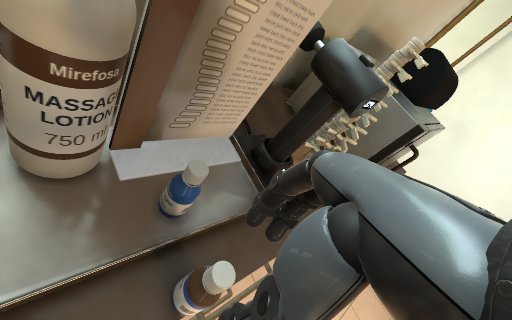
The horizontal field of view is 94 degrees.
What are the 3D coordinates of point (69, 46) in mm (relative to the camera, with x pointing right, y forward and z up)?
(-114, 147, 69)

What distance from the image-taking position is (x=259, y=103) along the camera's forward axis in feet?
1.908

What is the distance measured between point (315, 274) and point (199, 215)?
24.9cm

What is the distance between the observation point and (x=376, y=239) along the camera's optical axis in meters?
0.066

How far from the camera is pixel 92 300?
0.681ft

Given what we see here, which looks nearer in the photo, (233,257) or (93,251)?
(93,251)

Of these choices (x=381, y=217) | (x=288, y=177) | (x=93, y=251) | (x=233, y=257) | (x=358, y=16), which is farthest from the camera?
(x=358, y=16)

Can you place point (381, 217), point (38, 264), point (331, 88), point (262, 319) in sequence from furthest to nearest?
point (331, 88) > point (38, 264) > point (262, 319) > point (381, 217)

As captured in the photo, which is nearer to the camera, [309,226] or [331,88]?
[309,226]

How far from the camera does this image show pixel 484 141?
1.681 metres

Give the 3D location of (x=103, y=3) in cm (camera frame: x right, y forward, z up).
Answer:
(-9.0, 14.2, 9.2)

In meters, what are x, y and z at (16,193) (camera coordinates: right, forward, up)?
(-0.218, 0.219, -0.031)

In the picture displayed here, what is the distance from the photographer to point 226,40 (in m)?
0.244

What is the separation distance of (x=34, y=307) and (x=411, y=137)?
0.573 m

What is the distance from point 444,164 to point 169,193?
2.216 meters

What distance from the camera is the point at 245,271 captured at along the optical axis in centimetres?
30.3

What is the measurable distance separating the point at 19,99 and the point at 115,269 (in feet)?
0.532

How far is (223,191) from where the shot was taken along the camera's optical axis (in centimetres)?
35.5

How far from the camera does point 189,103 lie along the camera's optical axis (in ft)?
0.970

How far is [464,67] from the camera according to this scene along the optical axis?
1707 millimetres

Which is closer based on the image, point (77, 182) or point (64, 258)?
point (64, 258)

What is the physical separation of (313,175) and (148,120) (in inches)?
8.87

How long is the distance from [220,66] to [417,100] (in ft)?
1.733
